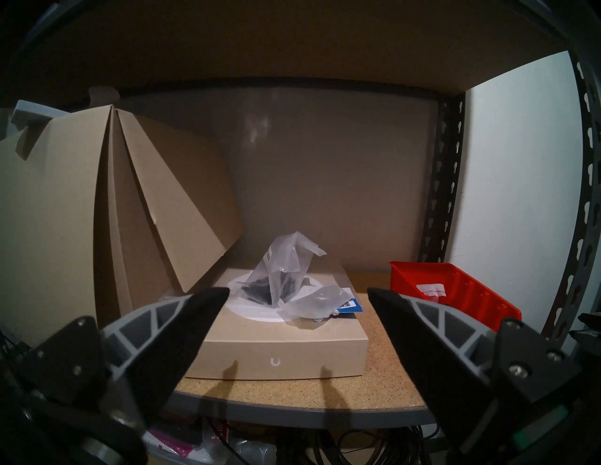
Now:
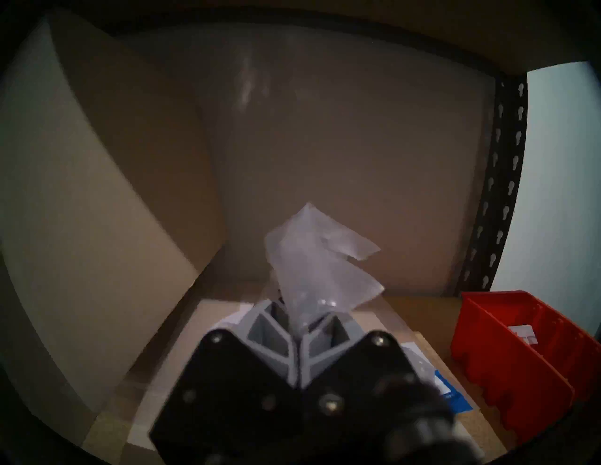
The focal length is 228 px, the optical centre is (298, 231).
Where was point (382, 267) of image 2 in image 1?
[355, 252]
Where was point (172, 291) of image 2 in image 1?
[214, 256]
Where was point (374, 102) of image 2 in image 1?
[338, 135]
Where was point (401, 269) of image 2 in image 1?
[370, 253]
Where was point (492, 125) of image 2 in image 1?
[436, 139]
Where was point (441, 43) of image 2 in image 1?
[386, 85]
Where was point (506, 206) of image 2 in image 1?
[450, 202]
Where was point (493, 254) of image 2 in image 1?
[443, 240]
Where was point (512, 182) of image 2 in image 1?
[453, 183]
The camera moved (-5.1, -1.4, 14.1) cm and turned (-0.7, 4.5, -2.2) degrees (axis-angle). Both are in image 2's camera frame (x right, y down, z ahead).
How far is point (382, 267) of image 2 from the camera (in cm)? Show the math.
Match in image 1: (355, 252)
Lens distortion: small
Corrected for the turn = (355, 252) rotated by (0.7, -4.5, 2.2) degrees = (335, 251)
Shift in x = 335 − 382 = -47 px
Pixels from centre = 335 − 298 = 37 px
Depth = (focal length × move right − pixels from centre × move ahead) / shift = (228 × (-5.1) − 37 × 14.1) / (-47) = (-1162.8 − 521.7) / (-47) = -1684.5 / (-47) = 35.8 cm
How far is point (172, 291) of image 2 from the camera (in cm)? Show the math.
Match in image 1: (214, 256)
Lens distortion: too large to triangulate
Estimated depth ≈ 13.4 cm
